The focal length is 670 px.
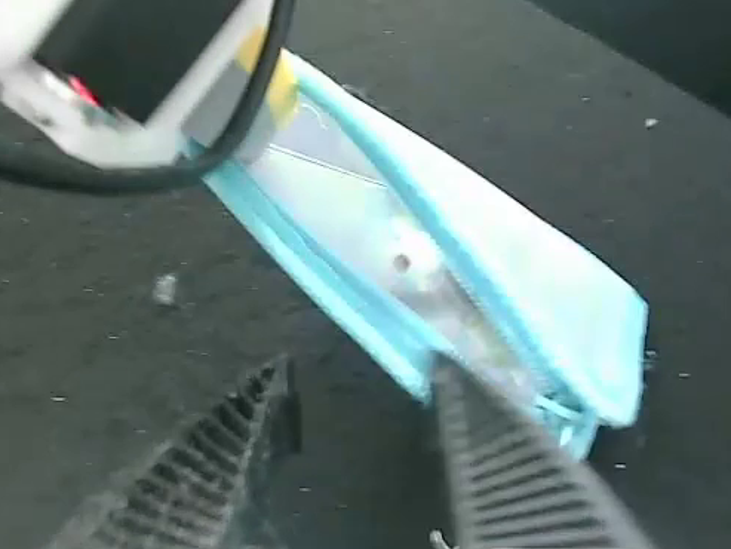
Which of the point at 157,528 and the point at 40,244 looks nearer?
the point at 157,528

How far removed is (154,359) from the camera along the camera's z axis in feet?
0.850

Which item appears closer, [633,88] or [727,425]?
[727,425]

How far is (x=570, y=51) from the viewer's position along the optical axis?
1.390 feet

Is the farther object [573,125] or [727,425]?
[573,125]

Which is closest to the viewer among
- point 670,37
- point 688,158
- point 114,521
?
point 114,521

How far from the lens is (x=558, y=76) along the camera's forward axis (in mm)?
406

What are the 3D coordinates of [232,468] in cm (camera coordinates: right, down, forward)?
(-2.0, 2.9, 10.0)

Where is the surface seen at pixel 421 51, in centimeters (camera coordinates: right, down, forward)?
(3.4, -13.6, 40.8)

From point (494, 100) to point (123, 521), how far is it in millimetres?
342

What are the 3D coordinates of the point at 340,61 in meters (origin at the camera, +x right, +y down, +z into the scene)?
(-0.015, -0.125, 0.393)

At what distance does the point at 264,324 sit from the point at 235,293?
20mm

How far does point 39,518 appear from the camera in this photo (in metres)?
0.220

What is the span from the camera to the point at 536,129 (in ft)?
1.221

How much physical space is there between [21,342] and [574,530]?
0.233 metres

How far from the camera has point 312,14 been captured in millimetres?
421

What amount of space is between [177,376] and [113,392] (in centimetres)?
2.3

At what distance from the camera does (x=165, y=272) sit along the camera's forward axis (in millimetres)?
285

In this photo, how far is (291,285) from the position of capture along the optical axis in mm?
289

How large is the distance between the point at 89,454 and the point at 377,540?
10.3 centimetres

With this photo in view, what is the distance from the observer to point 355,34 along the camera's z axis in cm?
41.2

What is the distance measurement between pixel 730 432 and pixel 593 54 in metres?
0.253

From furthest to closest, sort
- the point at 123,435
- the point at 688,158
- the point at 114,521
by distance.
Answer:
1. the point at 688,158
2. the point at 123,435
3. the point at 114,521
